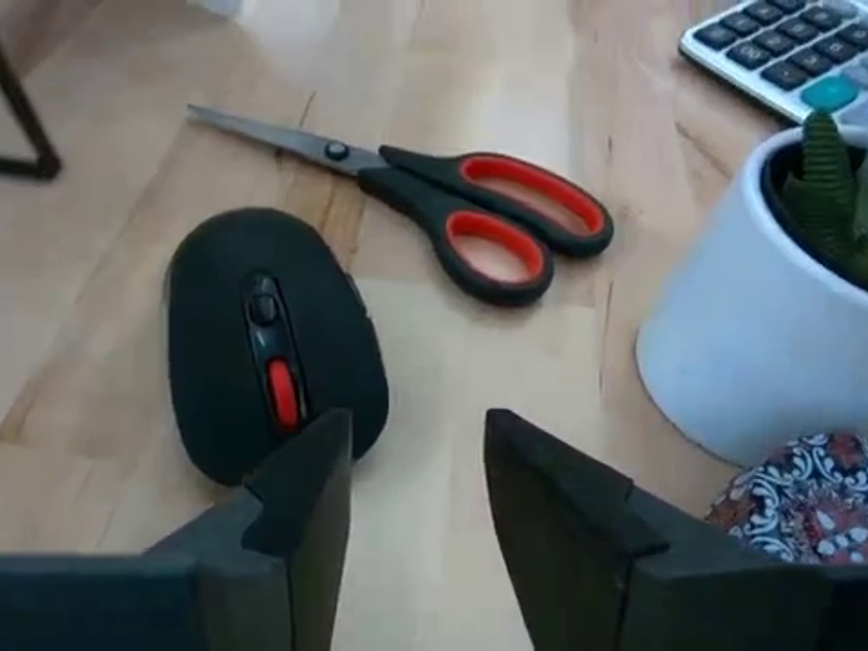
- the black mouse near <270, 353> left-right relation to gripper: left
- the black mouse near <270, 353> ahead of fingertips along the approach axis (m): 0.052
